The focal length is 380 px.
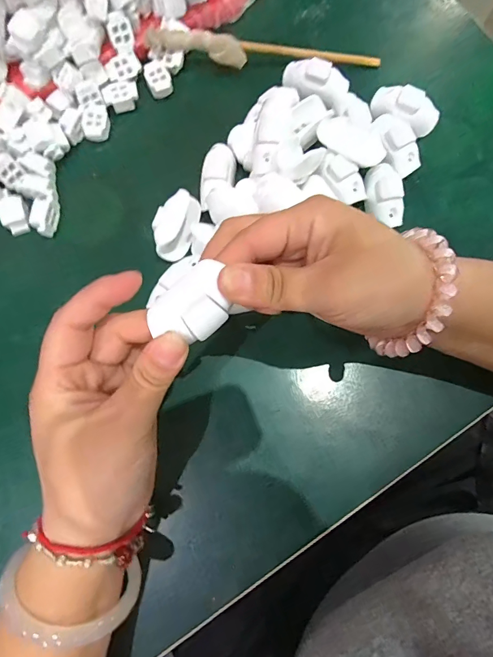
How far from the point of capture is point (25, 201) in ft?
0.951

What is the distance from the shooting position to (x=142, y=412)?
18.0 cm

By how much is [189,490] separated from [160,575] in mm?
54

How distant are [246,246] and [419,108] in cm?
22.1

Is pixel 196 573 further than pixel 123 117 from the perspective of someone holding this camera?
No

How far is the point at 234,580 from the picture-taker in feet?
0.799

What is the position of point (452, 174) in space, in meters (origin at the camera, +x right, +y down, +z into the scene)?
(0.169, -0.126, 0.313)

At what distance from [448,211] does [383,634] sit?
294mm

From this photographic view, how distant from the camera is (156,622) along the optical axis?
238mm

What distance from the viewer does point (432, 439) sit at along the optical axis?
277mm

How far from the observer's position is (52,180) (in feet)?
0.959

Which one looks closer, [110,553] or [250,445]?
[110,553]

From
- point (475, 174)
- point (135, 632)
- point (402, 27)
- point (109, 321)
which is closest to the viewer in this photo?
point (109, 321)

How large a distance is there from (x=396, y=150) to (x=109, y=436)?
0.923 ft

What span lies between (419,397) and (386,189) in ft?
0.511

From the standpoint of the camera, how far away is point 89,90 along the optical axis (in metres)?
0.298

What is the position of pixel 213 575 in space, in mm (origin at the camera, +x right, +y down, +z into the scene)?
(-21, 158, 243)

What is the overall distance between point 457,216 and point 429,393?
0.144 meters

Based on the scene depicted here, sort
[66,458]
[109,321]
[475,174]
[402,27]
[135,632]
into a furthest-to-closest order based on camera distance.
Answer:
[402,27] > [475,174] > [135,632] > [109,321] > [66,458]

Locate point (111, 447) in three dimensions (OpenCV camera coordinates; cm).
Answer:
(-6.1, 5.4, 17.3)

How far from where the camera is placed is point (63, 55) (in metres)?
0.287

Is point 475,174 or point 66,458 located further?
point 475,174

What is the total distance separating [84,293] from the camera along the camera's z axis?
0.176m
